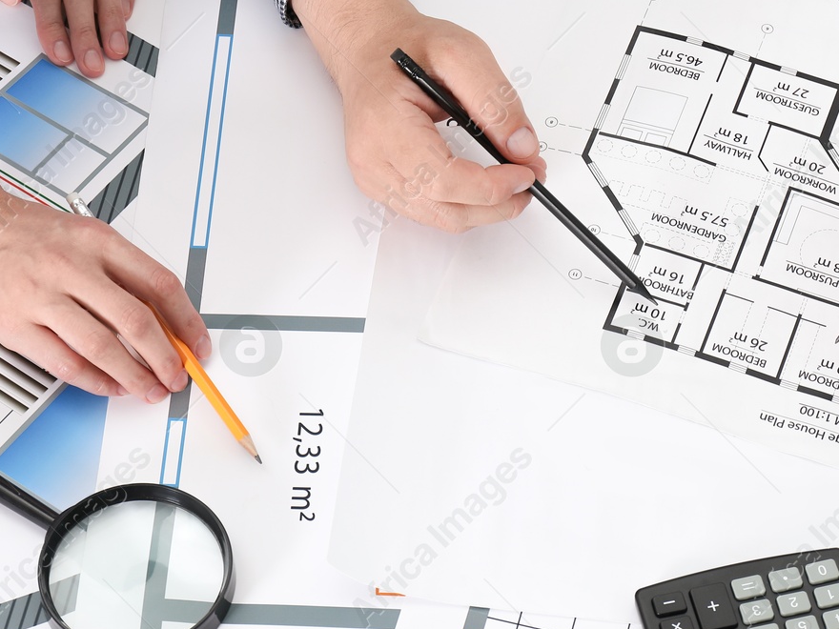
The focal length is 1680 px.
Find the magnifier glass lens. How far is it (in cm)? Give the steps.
Position in the image: (136, 573)
Endpoints: (51, 593), (221, 555)
Span in the image = √((221 - 51)² + (593 - 555)²) = 174 px
Physical span ≈ 7.9 cm
Distance = focal length · physical span / span in the image = 1680 · 7.9 / 174 = 76.3 cm
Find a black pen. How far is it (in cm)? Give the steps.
Position in the image: (536, 188)
Endpoints: (393, 53), (655, 297)
Span in the image = √((655 - 393)² + (297 - 53)²) = 358 px
Physical span ≈ 18.5 cm
Distance = focal length · physical span / span in the image = 1680 · 18.5 / 358 = 86.8 cm
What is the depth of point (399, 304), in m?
0.847
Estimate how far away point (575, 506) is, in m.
0.786
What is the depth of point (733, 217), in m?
0.865
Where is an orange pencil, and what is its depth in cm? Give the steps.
Position in the image: (191, 363)
Endpoints: (69, 195), (261, 460)
Span in the image = √((261 - 69)² + (460 - 195)²) = 327 px
Physical span ≈ 15.8 cm
Distance = focal length · physical span / span in the image = 1680 · 15.8 / 327 = 81.2 cm
